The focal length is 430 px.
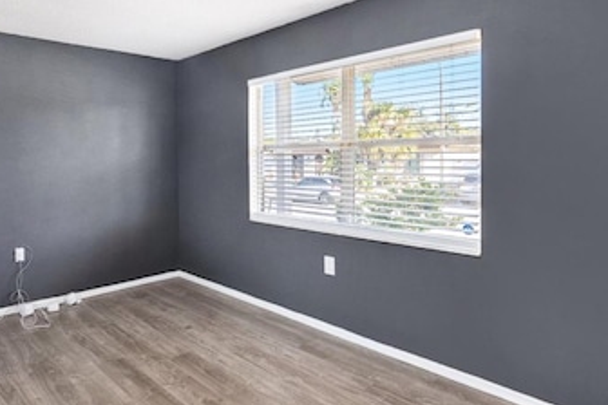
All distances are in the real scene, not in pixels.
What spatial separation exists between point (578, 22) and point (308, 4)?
155cm

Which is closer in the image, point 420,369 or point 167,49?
point 420,369

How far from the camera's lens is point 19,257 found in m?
3.30

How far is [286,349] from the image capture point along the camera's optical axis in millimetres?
3053

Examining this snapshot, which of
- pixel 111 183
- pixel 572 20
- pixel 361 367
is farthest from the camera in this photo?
pixel 111 183

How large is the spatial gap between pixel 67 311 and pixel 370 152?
281 centimetres

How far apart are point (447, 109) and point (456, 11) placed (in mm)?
566

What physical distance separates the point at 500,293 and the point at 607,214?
25.1 inches

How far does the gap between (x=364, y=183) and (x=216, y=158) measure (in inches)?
64.3

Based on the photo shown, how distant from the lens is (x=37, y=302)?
3.42 meters

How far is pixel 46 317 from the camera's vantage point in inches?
128

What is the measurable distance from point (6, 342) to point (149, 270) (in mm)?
1708

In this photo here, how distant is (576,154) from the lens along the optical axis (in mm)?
2433

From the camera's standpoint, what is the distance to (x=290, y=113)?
3669 mm

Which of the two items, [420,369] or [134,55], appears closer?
[420,369]

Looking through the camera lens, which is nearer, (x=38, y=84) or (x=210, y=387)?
(x=210, y=387)

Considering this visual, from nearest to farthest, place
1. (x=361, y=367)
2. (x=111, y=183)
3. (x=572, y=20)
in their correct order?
(x=572, y=20) < (x=361, y=367) < (x=111, y=183)

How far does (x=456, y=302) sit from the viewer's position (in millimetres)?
2824

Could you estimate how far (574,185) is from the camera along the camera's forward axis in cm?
245

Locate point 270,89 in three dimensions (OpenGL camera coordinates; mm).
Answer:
(-340, 1021, -3795)

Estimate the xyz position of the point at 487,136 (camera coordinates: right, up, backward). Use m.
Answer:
(0.96, 0.39, -2.66)

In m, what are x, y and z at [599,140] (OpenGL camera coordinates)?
(1.32, 0.31, -2.37)

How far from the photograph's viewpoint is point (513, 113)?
257 cm
